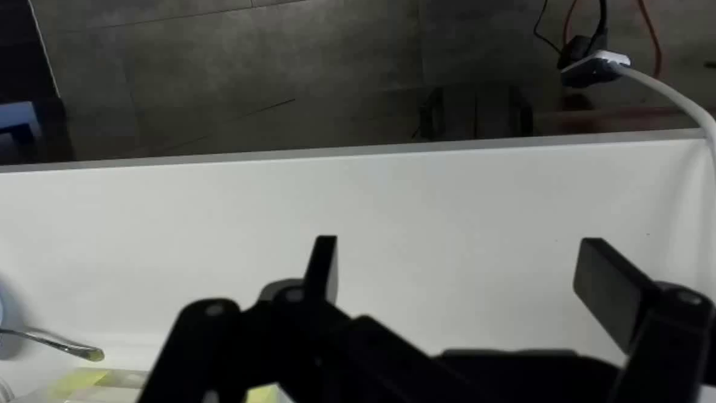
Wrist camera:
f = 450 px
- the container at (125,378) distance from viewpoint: 54 cm
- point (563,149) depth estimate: 35 cm
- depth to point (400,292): 43 cm
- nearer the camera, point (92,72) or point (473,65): Point (473,65)
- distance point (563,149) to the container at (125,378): 54 cm
